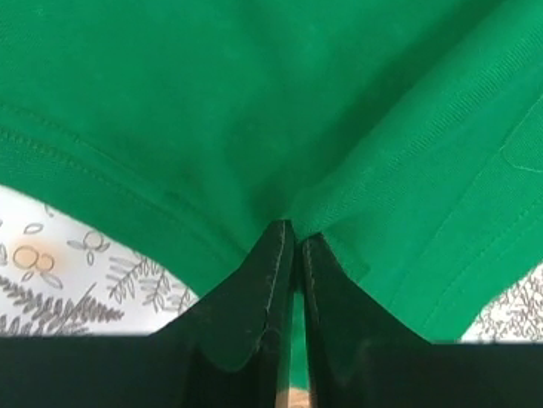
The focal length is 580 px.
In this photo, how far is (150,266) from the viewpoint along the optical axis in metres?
0.208

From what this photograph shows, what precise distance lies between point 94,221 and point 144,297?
0.036 m

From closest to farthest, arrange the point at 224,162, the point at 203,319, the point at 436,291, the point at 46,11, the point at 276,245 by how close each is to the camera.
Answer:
the point at 203,319 < the point at 276,245 < the point at 46,11 < the point at 224,162 < the point at 436,291

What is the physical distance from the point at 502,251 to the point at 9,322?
179 mm

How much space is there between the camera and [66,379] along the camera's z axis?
0.112 feet

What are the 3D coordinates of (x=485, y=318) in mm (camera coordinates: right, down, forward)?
(84, 45, 227)

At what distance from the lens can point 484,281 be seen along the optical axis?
21.3 centimetres

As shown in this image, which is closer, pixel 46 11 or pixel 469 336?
pixel 46 11

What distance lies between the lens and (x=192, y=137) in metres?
0.184

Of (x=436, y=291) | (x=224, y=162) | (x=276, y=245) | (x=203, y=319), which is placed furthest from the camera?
(x=436, y=291)

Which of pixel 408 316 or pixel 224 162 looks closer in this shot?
pixel 224 162

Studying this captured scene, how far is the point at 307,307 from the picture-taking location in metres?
0.093

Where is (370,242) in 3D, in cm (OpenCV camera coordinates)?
(3.3, 1.3, 19.3)

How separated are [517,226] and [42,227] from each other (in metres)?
0.163

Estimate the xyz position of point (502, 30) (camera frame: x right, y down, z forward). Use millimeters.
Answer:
(67, -51, 164)

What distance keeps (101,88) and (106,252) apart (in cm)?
5.9

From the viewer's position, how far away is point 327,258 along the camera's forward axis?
116mm

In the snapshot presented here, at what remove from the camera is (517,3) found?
0.163 m

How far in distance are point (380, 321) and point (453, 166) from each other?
112mm

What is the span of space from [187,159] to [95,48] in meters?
0.043

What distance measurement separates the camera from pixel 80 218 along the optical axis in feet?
0.634

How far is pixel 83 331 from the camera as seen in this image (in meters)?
0.219
